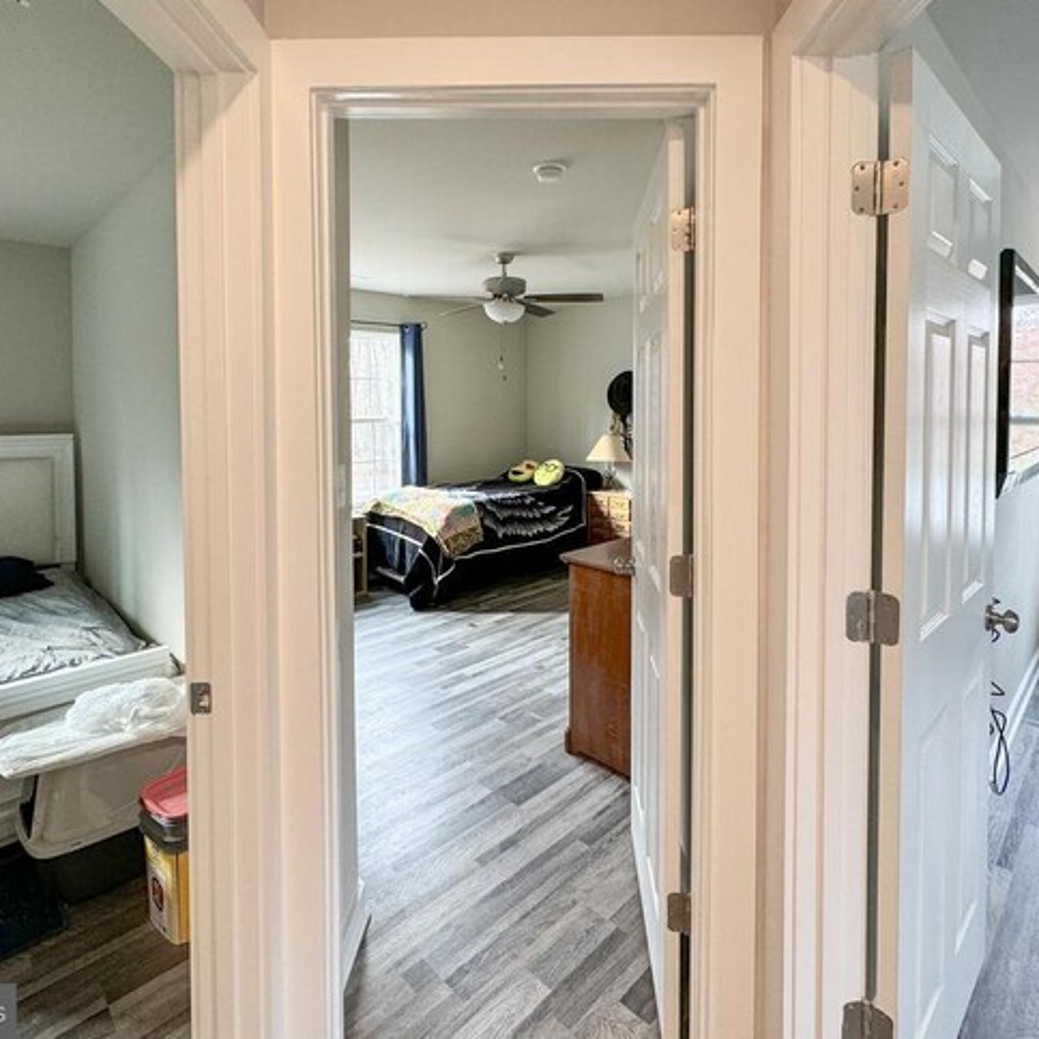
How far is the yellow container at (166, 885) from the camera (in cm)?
178.3
